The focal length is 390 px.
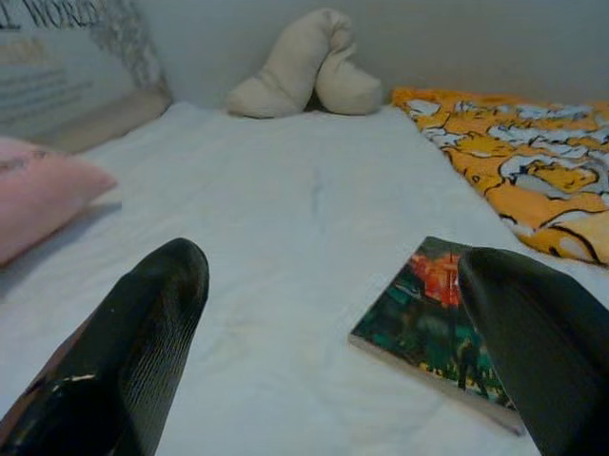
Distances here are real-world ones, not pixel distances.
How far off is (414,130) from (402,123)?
0.07 meters

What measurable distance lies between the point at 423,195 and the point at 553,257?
207 millimetres

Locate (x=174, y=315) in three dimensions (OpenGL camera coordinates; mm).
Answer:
(-26, -18, -77)

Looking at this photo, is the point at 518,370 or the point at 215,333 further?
the point at 215,333

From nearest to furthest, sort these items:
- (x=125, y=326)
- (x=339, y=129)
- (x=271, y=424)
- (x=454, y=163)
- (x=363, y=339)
(x=125, y=326)
(x=271, y=424)
(x=363, y=339)
(x=454, y=163)
(x=339, y=129)

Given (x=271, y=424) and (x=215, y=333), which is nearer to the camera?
(x=271, y=424)

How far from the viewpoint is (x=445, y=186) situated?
2.089ft

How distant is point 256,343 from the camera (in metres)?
0.34

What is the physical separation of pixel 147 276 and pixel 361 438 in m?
0.24

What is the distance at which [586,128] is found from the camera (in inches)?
35.91

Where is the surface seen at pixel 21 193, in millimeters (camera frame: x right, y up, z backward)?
(-304, 34, -413)

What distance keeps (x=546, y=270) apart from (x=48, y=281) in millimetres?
463

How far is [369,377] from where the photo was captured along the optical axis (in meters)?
0.31

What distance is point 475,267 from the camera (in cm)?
9.6

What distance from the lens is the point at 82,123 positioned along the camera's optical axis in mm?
875

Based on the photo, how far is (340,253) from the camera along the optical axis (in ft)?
1.51

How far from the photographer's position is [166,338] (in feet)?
0.24

